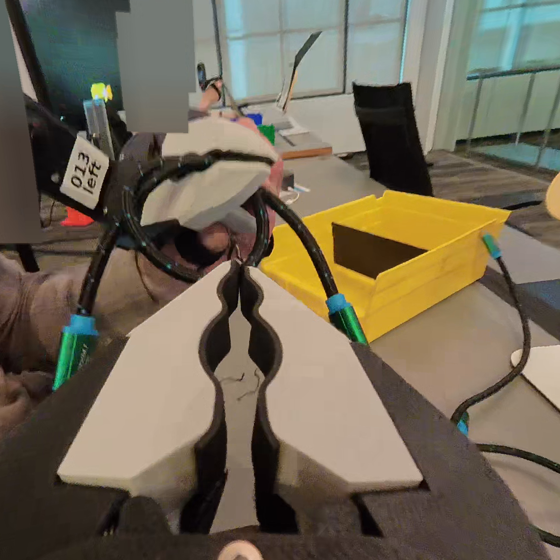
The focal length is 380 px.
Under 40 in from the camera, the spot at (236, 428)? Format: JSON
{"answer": true}
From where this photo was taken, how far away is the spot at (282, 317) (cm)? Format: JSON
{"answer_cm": 10.4}
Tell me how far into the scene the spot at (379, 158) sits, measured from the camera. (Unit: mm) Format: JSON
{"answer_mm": 1564}
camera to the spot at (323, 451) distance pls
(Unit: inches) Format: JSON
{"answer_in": 2.7}
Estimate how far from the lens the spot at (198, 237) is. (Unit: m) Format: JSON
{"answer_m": 0.225}
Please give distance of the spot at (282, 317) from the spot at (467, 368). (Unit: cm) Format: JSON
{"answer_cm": 40.6}
